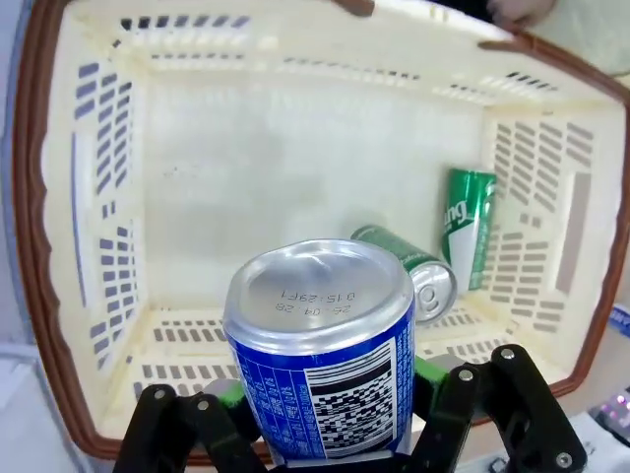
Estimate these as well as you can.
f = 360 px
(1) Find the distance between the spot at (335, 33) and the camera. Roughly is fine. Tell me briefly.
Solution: Roughly 18 cm from the viewpoint.
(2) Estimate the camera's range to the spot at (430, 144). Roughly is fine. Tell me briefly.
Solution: About 36 cm from the camera.
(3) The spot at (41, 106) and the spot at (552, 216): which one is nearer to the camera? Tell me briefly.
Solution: Going with the spot at (41, 106).
